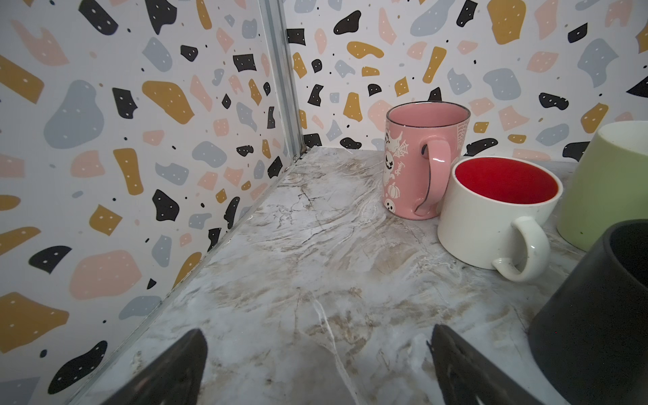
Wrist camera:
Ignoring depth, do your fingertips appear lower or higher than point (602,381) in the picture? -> higher
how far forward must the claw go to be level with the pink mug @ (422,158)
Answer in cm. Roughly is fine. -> 17
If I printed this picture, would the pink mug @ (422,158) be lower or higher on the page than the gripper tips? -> higher
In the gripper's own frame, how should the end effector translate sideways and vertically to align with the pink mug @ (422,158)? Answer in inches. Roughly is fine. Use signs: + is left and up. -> [-4, 1]
